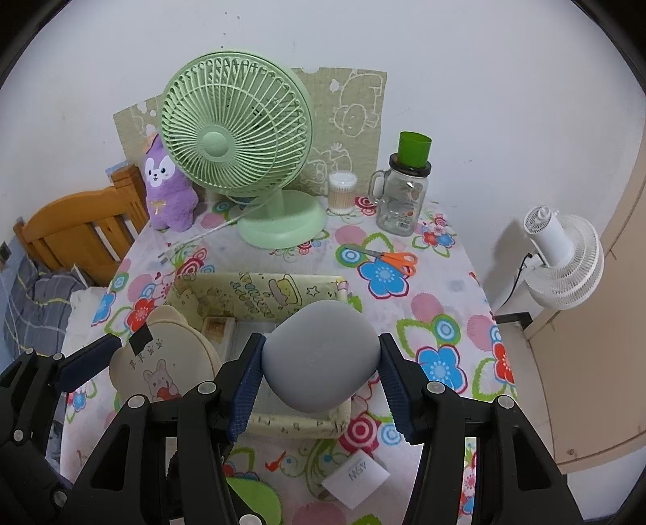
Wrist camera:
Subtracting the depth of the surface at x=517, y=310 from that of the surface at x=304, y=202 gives -0.55 metres.
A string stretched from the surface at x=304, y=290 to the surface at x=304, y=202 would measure 0.26 metres.
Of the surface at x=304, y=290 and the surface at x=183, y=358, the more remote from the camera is the surface at x=304, y=290.
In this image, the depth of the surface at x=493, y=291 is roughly 0.85 metres.
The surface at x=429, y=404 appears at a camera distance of 0.07 metres.
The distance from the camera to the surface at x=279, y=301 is 0.28 metres.
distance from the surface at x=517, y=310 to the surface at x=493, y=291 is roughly 0.41 metres
